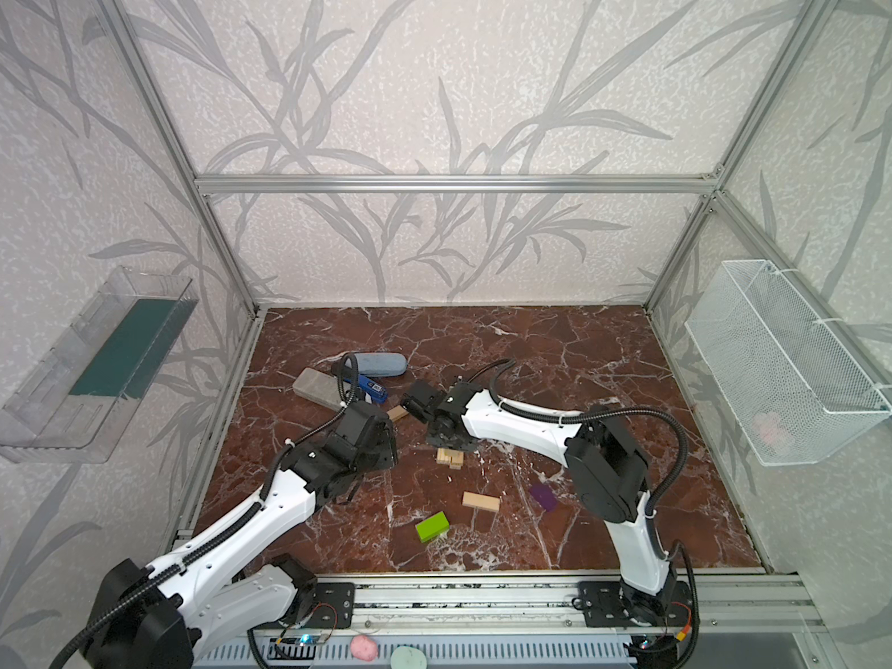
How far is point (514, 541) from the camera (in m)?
0.827
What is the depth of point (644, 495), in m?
0.566
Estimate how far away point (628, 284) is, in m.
1.241
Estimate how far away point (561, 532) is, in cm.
83.9
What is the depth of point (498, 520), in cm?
85.2
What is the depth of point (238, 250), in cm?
112.4
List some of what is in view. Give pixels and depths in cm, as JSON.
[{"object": "green block", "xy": [435, 526], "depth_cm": 82.6}, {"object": "purple block", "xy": [548, 499], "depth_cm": 87.9}, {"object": "blue stapler", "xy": [344, 372], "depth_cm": 103.9}]
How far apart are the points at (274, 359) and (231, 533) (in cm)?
70.7
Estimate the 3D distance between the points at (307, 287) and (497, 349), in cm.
58.0
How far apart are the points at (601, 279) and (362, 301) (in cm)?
71.4
